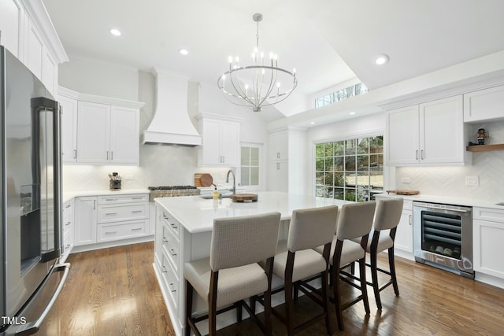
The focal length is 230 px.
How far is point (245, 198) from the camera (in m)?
2.63
